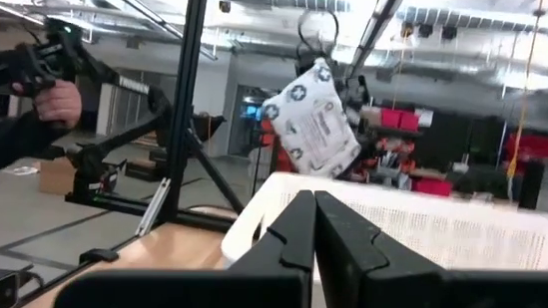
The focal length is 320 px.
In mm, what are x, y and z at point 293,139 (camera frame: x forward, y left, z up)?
(584, -36, 27)

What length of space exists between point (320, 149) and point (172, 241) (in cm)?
38.0

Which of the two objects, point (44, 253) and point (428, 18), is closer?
point (44, 253)

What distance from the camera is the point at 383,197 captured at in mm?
423

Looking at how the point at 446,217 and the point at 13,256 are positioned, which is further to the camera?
the point at 13,256

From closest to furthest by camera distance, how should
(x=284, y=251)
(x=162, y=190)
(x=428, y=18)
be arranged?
(x=284, y=251) → (x=162, y=190) → (x=428, y=18)

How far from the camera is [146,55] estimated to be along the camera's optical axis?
16.554 ft

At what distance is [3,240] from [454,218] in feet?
9.815

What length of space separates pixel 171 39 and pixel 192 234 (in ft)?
15.978

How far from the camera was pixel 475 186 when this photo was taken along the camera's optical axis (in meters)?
2.853

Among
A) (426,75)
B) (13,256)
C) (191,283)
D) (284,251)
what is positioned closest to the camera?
(191,283)

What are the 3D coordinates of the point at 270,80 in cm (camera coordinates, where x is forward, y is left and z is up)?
(515.8, 6.3, 118.4)

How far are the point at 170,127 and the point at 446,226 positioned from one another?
66.6cm

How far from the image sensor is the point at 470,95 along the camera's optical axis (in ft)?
14.144

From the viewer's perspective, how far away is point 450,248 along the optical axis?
41.1 cm

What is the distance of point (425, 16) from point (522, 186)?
2.232 m

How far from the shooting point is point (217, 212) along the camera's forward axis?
2.890 ft

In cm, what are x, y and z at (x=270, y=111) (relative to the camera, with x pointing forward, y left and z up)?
(58.9, 0.7, 7.8)

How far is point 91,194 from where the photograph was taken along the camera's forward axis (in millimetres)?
870

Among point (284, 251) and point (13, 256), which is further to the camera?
point (13, 256)

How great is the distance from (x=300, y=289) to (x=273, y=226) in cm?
4.1

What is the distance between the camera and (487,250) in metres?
0.403

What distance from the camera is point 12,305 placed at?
415mm
